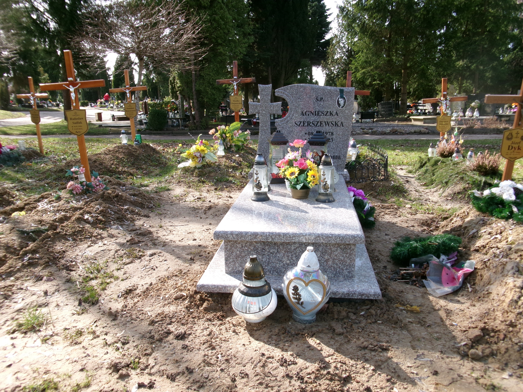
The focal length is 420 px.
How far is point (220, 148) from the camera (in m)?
6.502
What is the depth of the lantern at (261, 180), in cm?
290.1
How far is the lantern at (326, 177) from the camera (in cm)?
285.4
